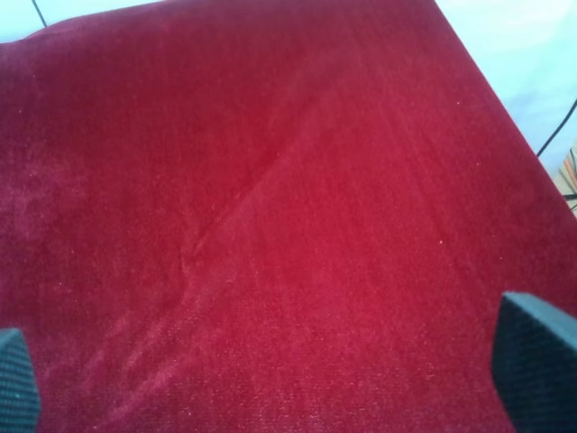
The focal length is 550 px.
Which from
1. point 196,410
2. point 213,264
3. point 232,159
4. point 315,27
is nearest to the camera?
point 196,410

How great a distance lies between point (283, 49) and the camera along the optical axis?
56.7 centimetres

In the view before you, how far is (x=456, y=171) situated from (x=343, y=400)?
21.8cm

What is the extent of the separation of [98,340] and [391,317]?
209 millimetres

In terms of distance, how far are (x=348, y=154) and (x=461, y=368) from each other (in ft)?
0.666

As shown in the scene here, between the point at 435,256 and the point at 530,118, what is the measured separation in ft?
2.269

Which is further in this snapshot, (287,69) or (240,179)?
(287,69)

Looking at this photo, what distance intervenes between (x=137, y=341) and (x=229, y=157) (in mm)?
179

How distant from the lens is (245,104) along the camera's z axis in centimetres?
52.5

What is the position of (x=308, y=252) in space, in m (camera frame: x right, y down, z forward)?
(0.012, 0.019, 0.430)

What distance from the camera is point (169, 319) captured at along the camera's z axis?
0.401m

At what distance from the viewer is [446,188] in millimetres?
459

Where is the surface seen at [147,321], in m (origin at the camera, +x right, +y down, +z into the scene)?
(-0.106, 0.068, 0.402)

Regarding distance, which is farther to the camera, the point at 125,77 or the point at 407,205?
the point at 125,77

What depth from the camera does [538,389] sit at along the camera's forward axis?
10.4 centimetres

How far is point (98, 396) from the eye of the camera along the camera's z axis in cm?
37.2

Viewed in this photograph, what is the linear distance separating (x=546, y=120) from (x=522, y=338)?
101.5cm

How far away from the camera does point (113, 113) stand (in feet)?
1.718

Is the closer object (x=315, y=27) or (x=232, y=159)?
(x=232, y=159)

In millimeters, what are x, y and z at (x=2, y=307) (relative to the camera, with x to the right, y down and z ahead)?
(-215, 58, 412)

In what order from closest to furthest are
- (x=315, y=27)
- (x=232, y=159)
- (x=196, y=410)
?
(x=196, y=410) → (x=232, y=159) → (x=315, y=27)

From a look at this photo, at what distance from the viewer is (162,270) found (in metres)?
0.425

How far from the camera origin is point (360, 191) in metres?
0.461
